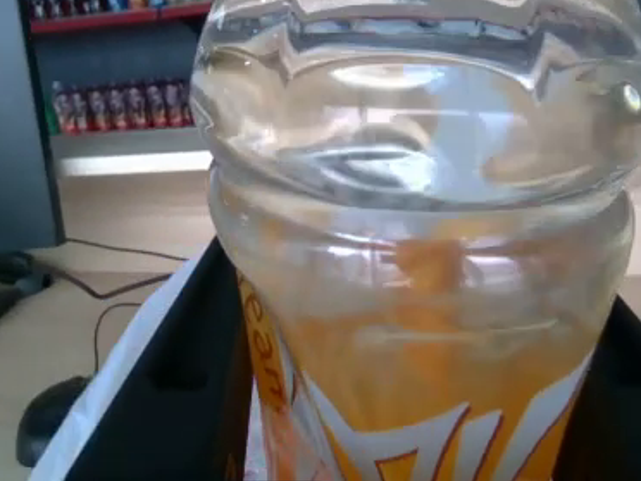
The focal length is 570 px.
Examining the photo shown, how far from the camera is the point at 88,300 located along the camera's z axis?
0.696 meters

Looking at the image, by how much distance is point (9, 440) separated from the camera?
471mm

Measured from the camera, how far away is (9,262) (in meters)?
0.745

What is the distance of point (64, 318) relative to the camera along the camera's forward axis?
2.165 ft

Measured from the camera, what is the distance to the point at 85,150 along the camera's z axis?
637 millimetres

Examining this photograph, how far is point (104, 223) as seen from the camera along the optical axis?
2.349 feet

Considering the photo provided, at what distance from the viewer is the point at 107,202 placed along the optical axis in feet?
2.305

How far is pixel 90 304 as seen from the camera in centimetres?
68.6

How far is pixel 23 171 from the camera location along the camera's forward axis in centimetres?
55.6
